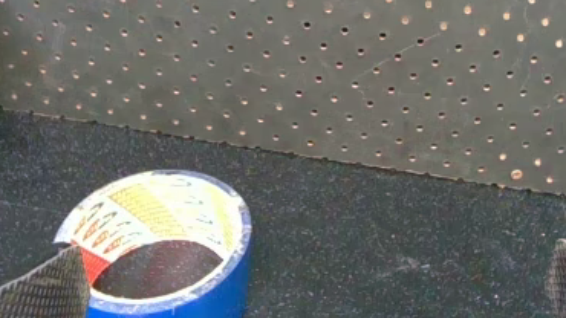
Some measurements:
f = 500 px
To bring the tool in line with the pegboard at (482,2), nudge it right.
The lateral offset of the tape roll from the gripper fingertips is 9.4 cm left.
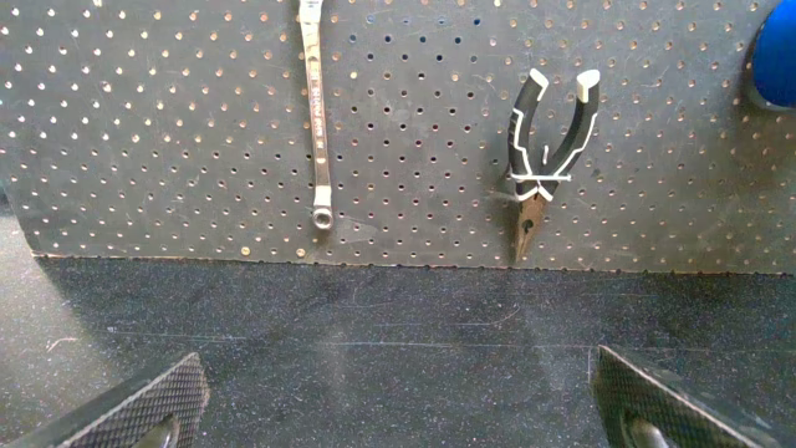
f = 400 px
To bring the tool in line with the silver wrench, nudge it left.
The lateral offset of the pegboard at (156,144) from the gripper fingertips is 21.2 cm left.
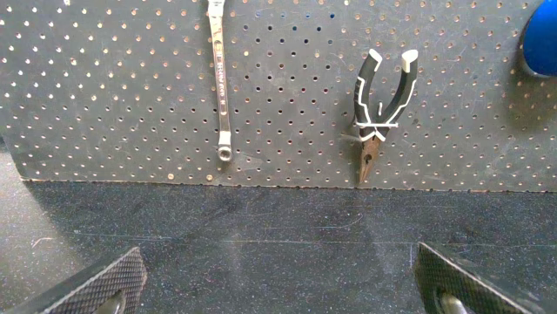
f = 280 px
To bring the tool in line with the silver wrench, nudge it left.
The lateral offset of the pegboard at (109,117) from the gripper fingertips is 21.7 cm left.
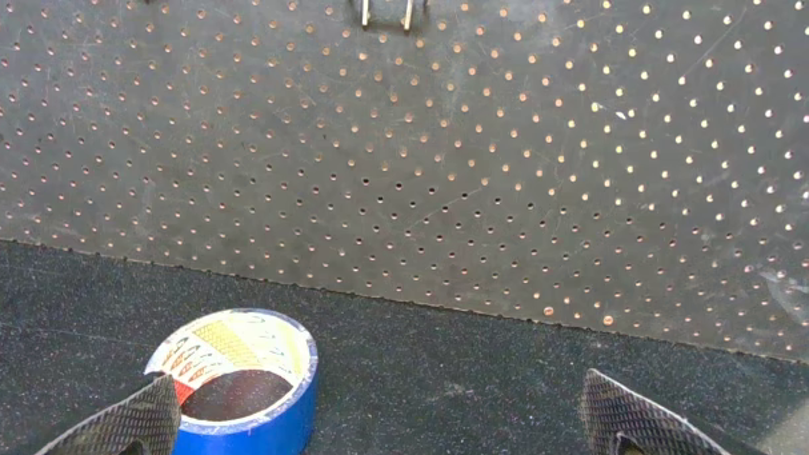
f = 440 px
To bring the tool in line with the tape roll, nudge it left.
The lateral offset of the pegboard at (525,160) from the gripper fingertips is 10.2 cm right.
